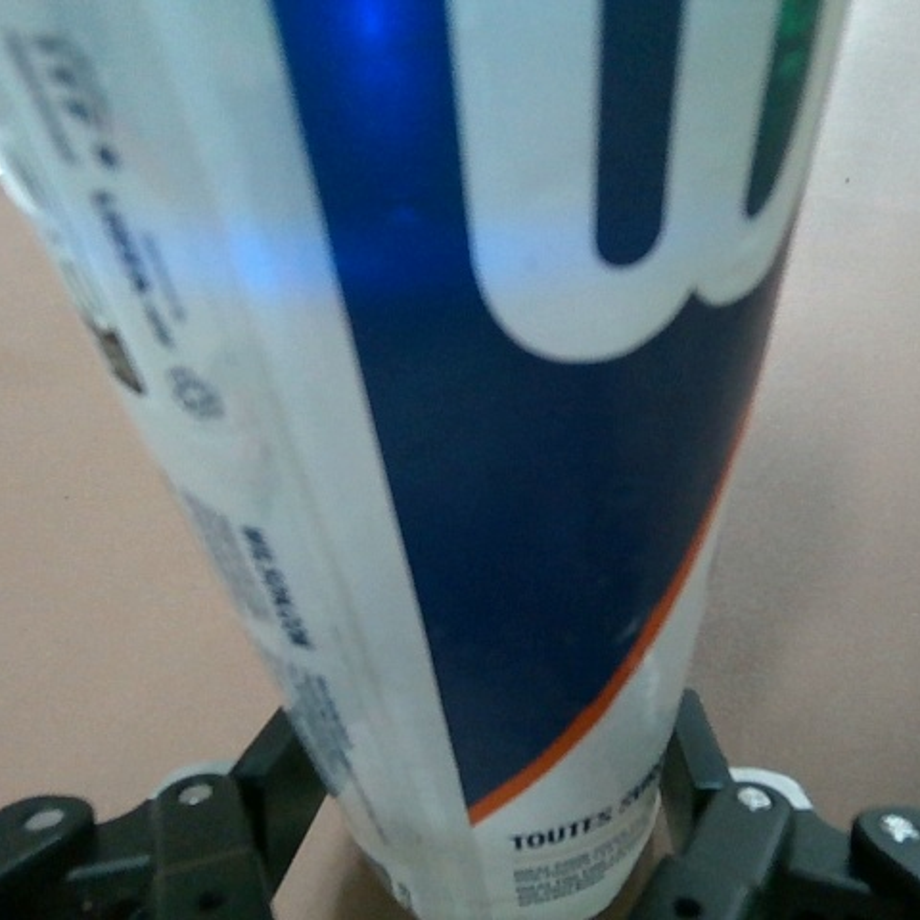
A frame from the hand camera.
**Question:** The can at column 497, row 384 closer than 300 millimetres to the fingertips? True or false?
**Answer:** True.

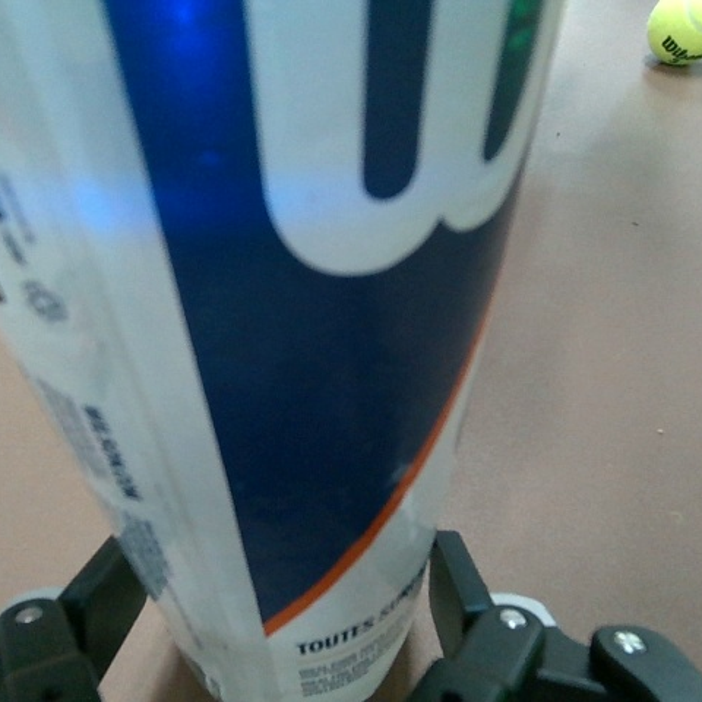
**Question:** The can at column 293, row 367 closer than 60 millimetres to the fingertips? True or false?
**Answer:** False.

